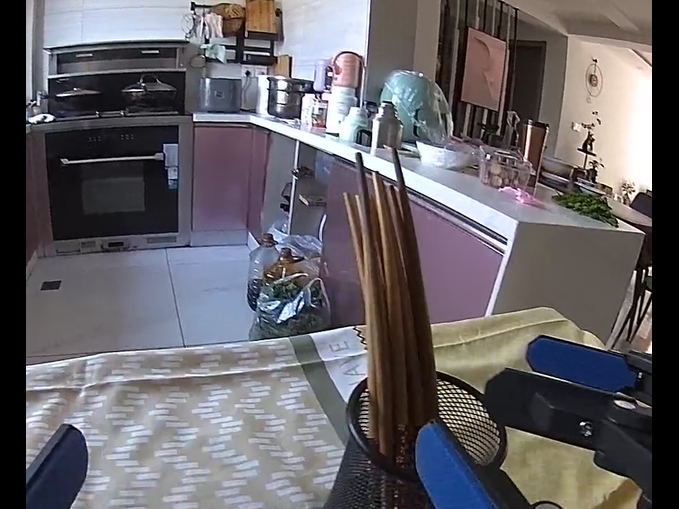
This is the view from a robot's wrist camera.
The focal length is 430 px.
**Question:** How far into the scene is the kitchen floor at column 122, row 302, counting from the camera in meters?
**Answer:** 1.78 m

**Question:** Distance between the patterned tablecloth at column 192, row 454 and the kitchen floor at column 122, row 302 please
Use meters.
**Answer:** 1.76 m

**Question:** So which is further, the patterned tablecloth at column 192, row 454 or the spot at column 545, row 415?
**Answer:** The patterned tablecloth at column 192, row 454

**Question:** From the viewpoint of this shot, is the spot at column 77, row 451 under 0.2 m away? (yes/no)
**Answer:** Yes

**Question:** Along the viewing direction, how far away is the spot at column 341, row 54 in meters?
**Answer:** 1.75 m

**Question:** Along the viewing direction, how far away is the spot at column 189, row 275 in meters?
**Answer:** 2.13 m

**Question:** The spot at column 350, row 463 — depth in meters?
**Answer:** 0.21 m

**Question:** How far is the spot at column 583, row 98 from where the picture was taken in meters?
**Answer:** 4.13 m

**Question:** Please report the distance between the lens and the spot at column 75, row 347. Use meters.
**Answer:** 1.41 m

